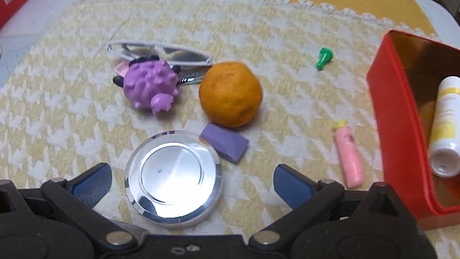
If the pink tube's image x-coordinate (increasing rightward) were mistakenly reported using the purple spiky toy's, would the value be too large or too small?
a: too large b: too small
b
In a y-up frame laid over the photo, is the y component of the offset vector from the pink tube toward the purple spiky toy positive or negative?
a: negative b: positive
b
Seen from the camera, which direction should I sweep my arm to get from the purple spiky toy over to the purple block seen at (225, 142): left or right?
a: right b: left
a
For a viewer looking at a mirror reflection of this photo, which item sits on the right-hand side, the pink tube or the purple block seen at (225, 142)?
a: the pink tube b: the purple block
b
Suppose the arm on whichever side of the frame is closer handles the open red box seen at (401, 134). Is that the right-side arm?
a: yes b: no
a
